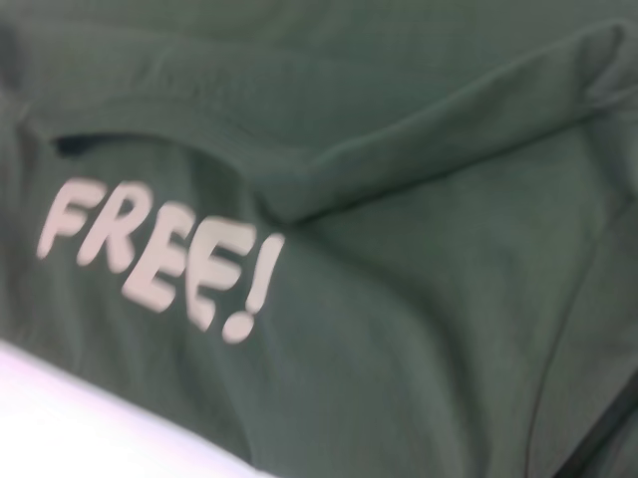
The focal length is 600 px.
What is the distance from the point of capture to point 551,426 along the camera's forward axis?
0.213m

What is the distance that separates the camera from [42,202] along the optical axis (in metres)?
0.362

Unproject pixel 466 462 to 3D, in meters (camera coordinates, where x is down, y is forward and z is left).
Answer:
(0.080, 0.219, -0.051)

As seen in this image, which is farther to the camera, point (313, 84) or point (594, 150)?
point (313, 84)

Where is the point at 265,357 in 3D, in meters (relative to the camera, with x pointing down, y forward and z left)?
(0.052, 0.266, 0.026)

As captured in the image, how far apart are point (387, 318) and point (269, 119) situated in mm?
128

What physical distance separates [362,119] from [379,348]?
0.112m

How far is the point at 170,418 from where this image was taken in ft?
0.904

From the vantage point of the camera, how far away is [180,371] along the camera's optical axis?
28.2 cm

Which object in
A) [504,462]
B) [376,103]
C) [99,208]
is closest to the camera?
[504,462]

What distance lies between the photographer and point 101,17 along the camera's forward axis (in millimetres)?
412

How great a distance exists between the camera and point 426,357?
23.7 centimetres

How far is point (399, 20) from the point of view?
1.001 feet

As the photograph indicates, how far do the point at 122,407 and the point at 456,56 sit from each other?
0.748ft

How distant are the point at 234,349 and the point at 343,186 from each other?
8.9 cm

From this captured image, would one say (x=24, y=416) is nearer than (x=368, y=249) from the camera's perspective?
No

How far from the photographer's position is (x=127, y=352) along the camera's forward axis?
29.9cm

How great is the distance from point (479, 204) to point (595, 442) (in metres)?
0.099

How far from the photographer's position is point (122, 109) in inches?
14.25

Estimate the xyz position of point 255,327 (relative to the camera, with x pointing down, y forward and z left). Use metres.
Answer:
(0.039, 0.273, 0.031)

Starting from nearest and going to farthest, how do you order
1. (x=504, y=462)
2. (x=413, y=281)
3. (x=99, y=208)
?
(x=504, y=462)
(x=413, y=281)
(x=99, y=208)

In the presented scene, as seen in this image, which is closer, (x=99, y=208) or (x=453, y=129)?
(x=453, y=129)

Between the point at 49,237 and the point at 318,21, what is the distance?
0.640ft
